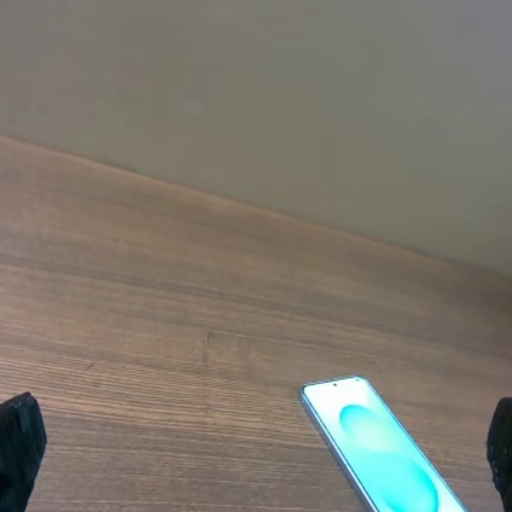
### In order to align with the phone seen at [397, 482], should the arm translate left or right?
right

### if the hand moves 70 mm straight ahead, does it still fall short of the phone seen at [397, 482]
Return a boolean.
true

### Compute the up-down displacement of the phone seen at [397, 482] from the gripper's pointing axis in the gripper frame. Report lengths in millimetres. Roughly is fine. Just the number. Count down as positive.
+207

